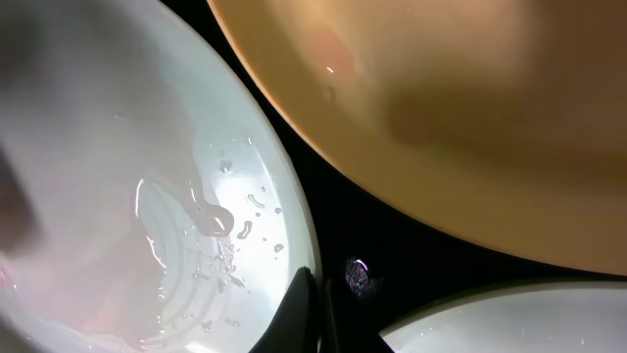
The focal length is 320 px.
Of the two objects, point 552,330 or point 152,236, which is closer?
point 552,330

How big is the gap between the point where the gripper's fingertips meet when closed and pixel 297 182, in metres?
0.033

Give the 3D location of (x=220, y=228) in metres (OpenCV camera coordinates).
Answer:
(-0.030, 0.018, 0.106)

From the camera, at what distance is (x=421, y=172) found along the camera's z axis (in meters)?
0.082

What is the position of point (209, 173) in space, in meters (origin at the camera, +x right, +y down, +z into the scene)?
(-0.033, -0.001, 0.104)

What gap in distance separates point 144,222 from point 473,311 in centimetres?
11.3

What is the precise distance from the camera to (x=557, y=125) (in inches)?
2.94

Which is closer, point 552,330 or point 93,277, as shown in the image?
point 552,330

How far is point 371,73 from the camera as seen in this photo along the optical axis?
0.081 m

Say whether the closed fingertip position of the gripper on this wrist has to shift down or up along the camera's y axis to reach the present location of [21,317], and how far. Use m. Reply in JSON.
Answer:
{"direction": "down", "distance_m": 0.031}

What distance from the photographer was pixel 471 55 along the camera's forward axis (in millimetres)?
74

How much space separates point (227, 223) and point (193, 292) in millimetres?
32

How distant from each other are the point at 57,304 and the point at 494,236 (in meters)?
0.171

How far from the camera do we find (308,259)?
3.89 inches

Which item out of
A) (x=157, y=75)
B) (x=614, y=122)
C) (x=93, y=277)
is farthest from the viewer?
(x=93, y=277)

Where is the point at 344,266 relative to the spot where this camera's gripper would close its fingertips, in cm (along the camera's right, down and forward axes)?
(1.1, -0.5, 0.8)

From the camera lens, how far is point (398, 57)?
77mm

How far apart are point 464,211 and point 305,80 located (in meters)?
0.052

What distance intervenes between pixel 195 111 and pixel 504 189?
90 mm

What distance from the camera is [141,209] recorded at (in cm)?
11.5

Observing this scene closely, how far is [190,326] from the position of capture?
11.9cm

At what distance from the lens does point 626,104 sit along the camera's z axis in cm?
7.1

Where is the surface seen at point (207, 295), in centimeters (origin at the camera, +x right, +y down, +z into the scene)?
(-3.7, 4.3, 11.3)

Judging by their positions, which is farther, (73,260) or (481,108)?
(73,260)

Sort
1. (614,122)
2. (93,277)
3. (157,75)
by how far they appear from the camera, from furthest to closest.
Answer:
(93,277)
(157,75)
(614,122)

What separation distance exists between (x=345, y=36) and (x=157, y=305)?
0.116 m

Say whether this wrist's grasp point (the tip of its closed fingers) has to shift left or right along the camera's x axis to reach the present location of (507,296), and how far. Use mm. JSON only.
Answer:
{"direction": "right", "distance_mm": 55}
